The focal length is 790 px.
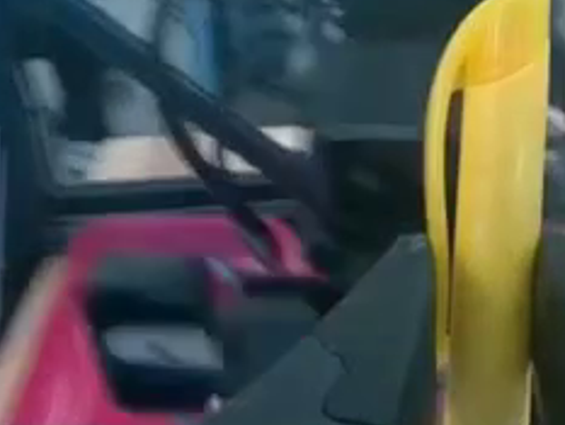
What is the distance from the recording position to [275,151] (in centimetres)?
56.0

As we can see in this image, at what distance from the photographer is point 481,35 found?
0.099 m

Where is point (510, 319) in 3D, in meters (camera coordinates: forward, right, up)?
(0.099, 0.029, -0.014)

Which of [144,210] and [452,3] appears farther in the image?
[144,210]

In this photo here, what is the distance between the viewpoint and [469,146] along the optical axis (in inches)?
3.95

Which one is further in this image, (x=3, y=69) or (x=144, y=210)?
(x=144, y=210)

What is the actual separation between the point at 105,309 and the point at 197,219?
1.155 ft

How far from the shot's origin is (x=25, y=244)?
58.0 centimetres

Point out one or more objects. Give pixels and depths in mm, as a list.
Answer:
- yellow pen (483, 273): 99 mm

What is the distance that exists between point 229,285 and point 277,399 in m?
0.180

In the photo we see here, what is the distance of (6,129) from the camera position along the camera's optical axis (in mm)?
560

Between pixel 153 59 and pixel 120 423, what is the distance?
0.742 feet

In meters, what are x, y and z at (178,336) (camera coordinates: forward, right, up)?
(0.248, -0.030, -0.036)

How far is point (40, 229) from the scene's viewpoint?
1.949 feet

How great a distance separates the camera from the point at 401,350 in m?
0.073

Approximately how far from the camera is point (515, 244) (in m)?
0.098
